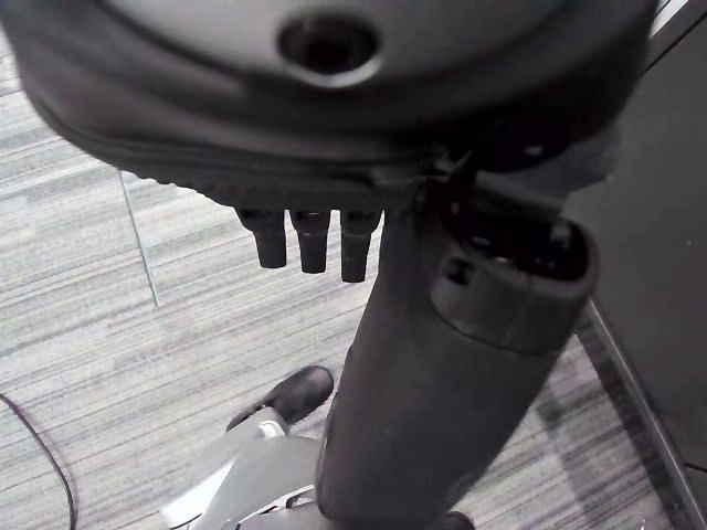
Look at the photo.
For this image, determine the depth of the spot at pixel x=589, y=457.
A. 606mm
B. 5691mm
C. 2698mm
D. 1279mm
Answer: A
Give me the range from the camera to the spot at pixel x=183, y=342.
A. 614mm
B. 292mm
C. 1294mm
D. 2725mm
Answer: A
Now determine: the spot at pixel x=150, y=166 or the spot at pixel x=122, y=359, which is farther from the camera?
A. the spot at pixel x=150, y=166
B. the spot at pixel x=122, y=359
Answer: B
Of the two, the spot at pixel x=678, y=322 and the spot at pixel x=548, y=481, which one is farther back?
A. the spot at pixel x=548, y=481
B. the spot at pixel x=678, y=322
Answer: A
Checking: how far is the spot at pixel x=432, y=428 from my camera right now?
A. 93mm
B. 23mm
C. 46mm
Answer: A
